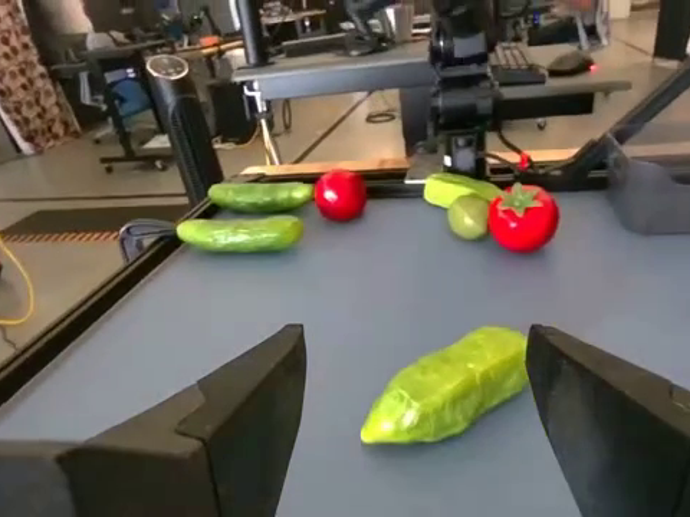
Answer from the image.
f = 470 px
The camera depth at point [647, 450] is 0.063 meters.
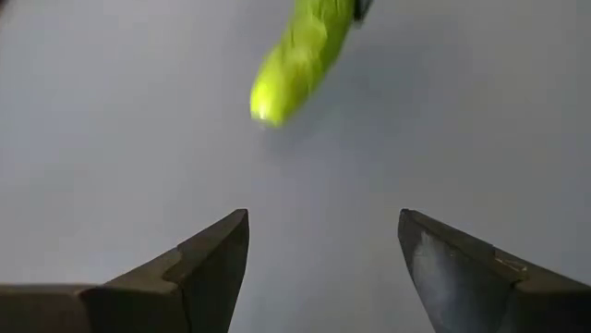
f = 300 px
The camera depth at point [91, 57] is 0.317 meters.
